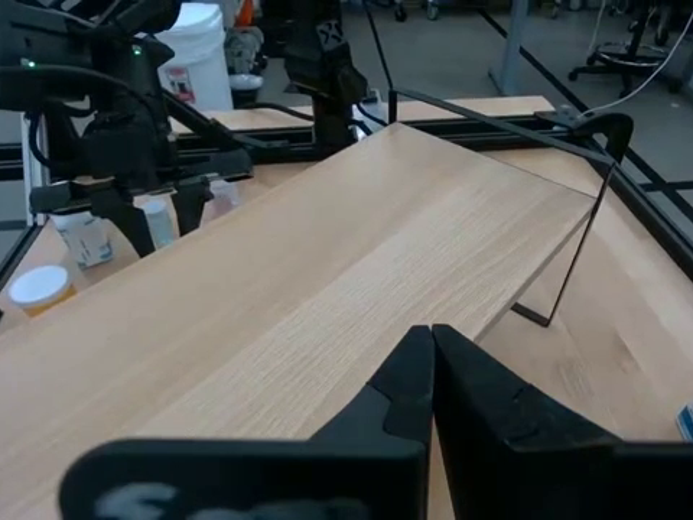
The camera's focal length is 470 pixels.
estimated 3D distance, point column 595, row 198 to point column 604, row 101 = 2890 mm
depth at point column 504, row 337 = 424 mm
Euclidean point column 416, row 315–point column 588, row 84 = 3275 mm
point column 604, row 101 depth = 2703 mm
